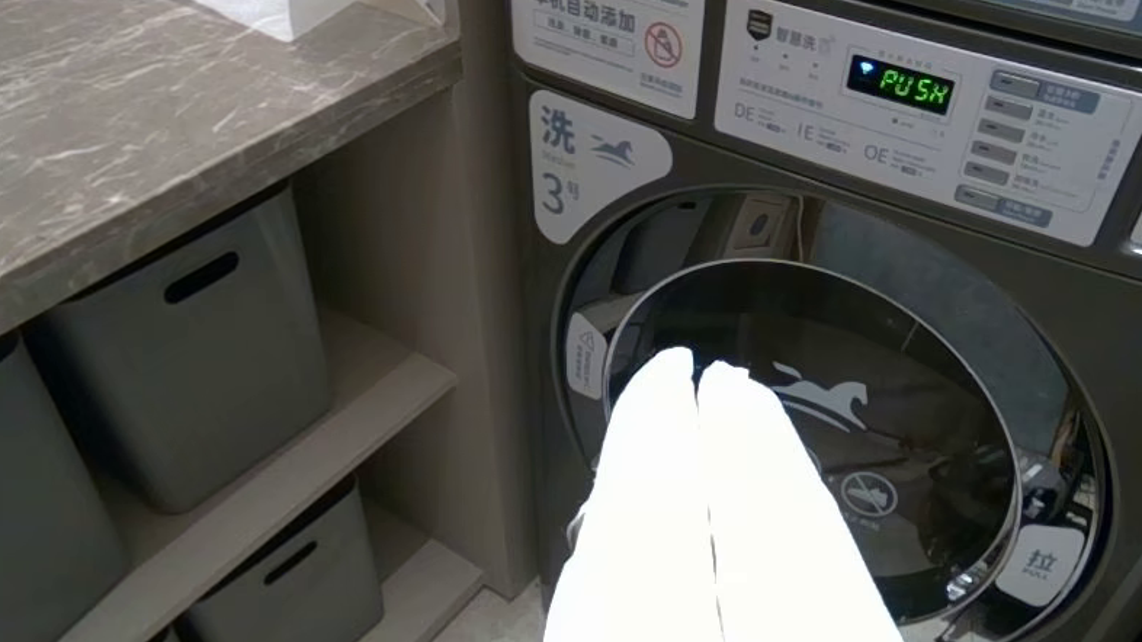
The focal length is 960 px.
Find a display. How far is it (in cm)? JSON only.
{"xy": [894, 83], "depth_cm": 61.8}
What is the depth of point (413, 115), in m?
0.91
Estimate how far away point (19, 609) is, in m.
0.83
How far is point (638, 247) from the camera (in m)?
0.85
